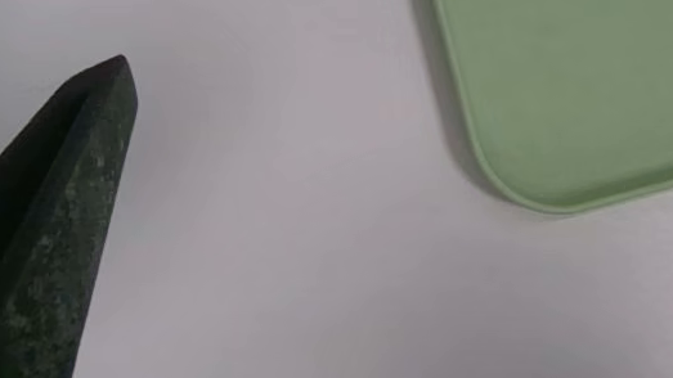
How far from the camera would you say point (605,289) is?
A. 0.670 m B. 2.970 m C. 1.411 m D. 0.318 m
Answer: D
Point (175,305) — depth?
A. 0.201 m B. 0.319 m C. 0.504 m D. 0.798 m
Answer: B
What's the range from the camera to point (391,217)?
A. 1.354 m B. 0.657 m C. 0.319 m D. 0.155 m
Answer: C
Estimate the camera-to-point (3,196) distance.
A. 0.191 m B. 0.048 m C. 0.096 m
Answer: C
